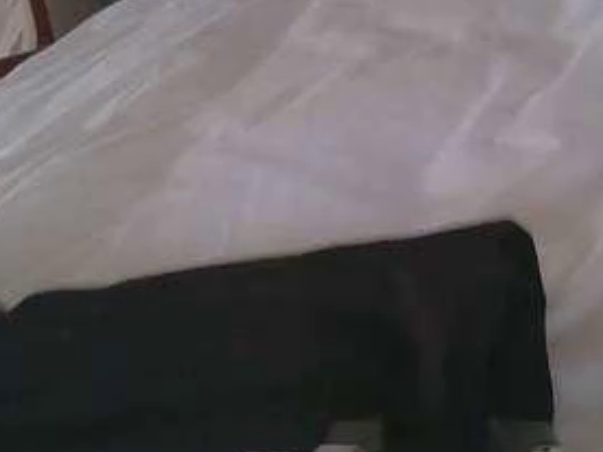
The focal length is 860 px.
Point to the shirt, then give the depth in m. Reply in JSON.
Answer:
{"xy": [123, 389], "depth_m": 0.312}

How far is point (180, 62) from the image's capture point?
0.827m

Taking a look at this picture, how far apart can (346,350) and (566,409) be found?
0.252 ft

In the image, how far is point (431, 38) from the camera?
2.183ft

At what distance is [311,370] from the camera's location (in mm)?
291

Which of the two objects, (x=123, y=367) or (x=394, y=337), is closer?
(x=394, y=337)

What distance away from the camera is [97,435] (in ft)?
0.976

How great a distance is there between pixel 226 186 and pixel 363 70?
181 mm

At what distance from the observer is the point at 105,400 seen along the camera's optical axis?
1.016ft

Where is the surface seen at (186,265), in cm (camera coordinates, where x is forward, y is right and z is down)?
(44.0, -5.7, 2.0)

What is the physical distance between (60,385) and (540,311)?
17.5cm

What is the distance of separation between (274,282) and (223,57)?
515mm

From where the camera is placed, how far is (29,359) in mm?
336

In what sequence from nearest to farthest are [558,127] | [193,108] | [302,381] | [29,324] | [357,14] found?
[302,381] < [29,324] < [558,127] < [193,108] < [357,14]

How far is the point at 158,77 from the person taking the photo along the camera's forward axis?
79.6 centimetres

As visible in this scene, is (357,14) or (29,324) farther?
(357,14)

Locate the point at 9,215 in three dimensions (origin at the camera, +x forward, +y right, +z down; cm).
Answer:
(54.7, -17.8, -0.6)

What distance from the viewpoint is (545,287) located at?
1.051 feet
